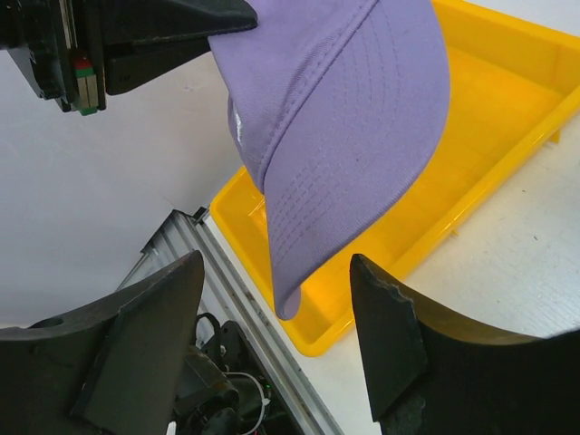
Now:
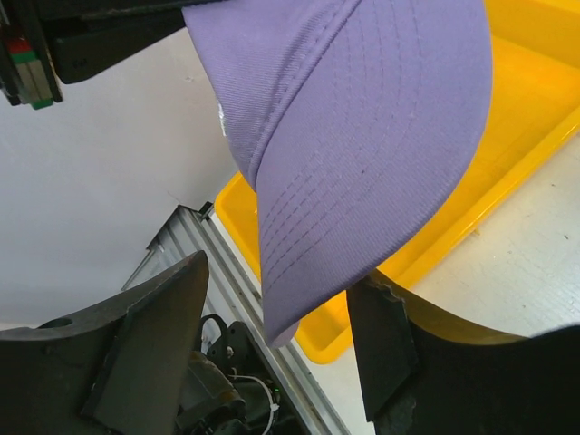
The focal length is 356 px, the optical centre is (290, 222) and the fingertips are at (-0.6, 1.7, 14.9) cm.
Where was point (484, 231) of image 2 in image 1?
[462, 233]
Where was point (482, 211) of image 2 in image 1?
[459, 212]
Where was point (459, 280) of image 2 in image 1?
[439, 278]
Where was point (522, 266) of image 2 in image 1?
[496, 265]
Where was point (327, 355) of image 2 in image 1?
[316, 348]
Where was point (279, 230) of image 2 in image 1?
[289, 212]
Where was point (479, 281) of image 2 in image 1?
[458, 278]
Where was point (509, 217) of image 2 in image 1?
[485, 219]
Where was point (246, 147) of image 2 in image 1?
[258, 149]
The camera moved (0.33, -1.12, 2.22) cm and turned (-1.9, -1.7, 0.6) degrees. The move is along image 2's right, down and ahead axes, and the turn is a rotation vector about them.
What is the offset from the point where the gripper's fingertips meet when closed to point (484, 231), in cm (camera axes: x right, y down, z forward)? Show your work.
Match in image 1: (462, 233)
Lens distortion: small
Corrected for the turn = (462, 233) rotated by (1.9, 1.7, -0.6) degrees = (475, 219)
Disparity in y = 219 - 231 = -12 px
Pixels from centre = 219 - 222 = -3 px
Depth = (focal length · move down - pixels from centre · move ahead) / disparity = (356 · (-1.12) - (-3) · 2.22) / (-12) = (-398.72 - (-6.66)) / (-12) = -392.06 / (-12) = 32.7 cm
Right of the camera ≈ 18.0 cm
Down from the camera ≈ 0.8 cm
From the fingertips = (right, down, depth) - fingertips = (18.0, 0.8, 32.7) - (-0.6, 1.7, 14.9) = (18.6, -0.9, 17.8) cm
Between the fingers? no
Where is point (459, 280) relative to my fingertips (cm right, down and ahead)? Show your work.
Match in image 1: (439, 278)
Lens distortion: small
Corrected for the turn = (439, 278) rotated by (1.9, 1.7, -0.6) degrees = (451, 265)
Disparity in y = 265 - 280 = -15 px
Pixels from centre = 265 - 222 = 43 px
Depth = (focal length · move down - pixels from centre · move ahead) / disparity = (356 · (-1.12) - 43 · 2.22) / (-15) = (-398.72 - 95.46) / (-15) = -494.18 / (-15) = 32.9 cm
Right of the camera = (x - centre x) · depth / focal length = (459 - 290) · 32.9 / 356 = 15.6 cm
Down from the camera = (y - centre y) · depth / focal length = (280 - 222) · 32.9 / 356 = 5.4 cm
From the fingertips = (right, down, depth) - fingertips = (15.6, 5.4, 32.9) - (-0.6, 1.7, 14.9) = (16.2, 3.7, 18.0) cm
Between the fingers? no
